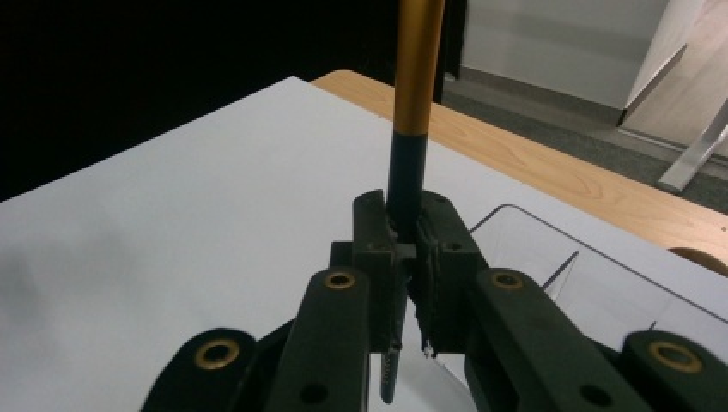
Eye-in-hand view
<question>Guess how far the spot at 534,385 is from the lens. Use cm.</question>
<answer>The estimated depth of the spot at 534,385 from the camera is 5.0 cm.</answer>
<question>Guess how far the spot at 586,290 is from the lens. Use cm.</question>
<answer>The estimated depth of the spot at 586,290 from the camera is 19.3 cm.</answer>
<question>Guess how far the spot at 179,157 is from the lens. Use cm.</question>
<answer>The estimated depth of the spot at 179,157 from the camera is 45.2 cm.</answer>
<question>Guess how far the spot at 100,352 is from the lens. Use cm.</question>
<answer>The estimated depth of the spot at 100,352 from the camera is 27.6 cm.</answer>
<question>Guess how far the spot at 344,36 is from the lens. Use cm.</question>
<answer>The estimated depth of the spot at 344,36 from the camera is 121.2 cm.</answer>
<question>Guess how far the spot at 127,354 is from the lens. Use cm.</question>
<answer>The estimated depth of the spot at 127,354 from the camera is 27.3 cm.</answer>
